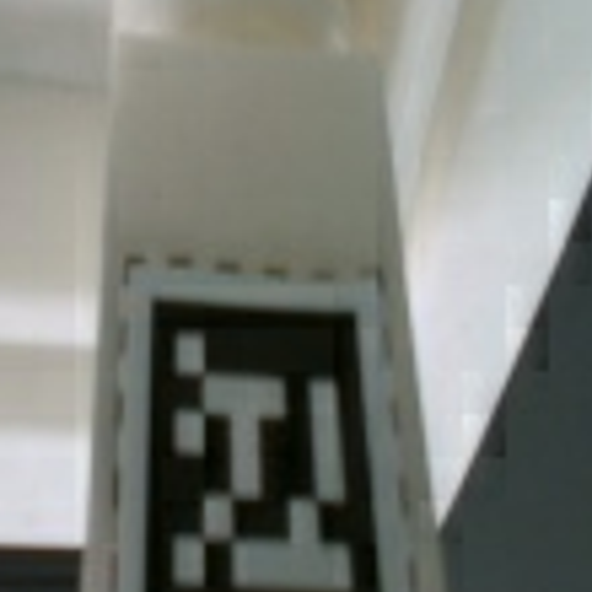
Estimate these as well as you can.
* **camera-to-pixel column 104, row 347 distance:** 3 in
* **pixel column 2, row 513 distance from viewpoint:** 6 in
* **viewer distance to pixel column 524, row 314:** 5 in
* **depth reading for pixel column 481, row 352:** 5 in
* **pixel column 465, row 519/pixel column 481, row 185 farther from lens:** Pixel column 465, row 519
* **pixel column 546, row 142 depth estimate:** 5 in
* **line length pixel column 465, row 519 to pixel column 546, row 142:** 4 in
